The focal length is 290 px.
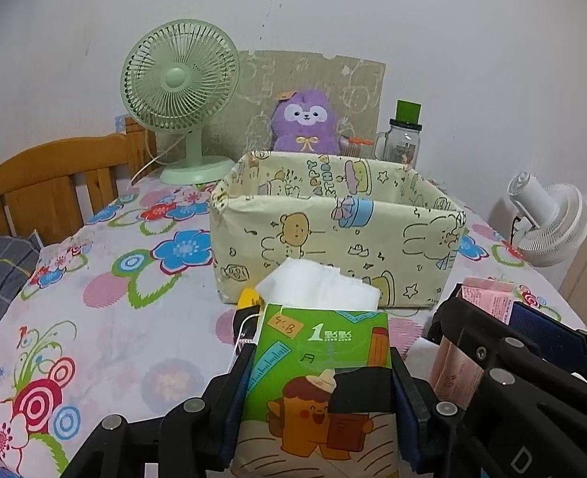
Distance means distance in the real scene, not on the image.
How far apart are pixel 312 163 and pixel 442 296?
202mm

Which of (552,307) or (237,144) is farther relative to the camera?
(237,144)

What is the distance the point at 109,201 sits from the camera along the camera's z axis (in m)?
0.685

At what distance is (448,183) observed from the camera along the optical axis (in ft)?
2.408

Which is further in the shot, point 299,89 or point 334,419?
point 299,89

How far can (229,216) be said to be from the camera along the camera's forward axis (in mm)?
188

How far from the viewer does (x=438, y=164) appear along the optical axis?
710 millimetres

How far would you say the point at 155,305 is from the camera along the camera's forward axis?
23.4cm

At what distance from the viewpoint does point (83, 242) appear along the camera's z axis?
0.331m

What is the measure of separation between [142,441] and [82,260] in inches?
12.87

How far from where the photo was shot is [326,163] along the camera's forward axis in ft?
1.058

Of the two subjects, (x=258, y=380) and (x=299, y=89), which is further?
(x=299, y=89)

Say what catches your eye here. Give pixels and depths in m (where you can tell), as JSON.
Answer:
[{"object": "green desk fan", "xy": [181, 85], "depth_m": 0.407}, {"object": "purple plush toy", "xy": [305, 125], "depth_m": 0.561}, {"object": "wooden headboard", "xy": [48, 179]}]

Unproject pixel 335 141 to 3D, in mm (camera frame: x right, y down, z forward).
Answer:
(86, -212, 593)

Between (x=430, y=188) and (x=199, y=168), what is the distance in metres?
0.453

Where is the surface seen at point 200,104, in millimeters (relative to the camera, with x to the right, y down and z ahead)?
(-163, -235, 446)

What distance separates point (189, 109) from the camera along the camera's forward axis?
44.1 centimetres

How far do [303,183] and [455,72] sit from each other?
2.020 feet
